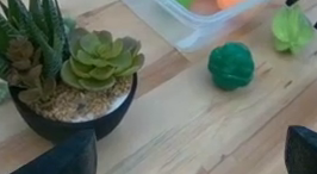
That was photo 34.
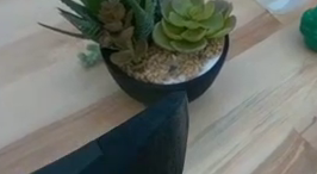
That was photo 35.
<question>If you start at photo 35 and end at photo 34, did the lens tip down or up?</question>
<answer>Up</answer>
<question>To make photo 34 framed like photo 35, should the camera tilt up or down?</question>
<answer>Down</answer>
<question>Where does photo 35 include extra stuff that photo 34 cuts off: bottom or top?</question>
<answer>Bottom</answer>
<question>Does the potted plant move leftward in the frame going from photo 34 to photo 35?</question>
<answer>No</answer>
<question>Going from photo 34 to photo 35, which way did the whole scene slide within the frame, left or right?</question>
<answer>Right</answer>
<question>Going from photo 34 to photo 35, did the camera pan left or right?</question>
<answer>Left</answer>
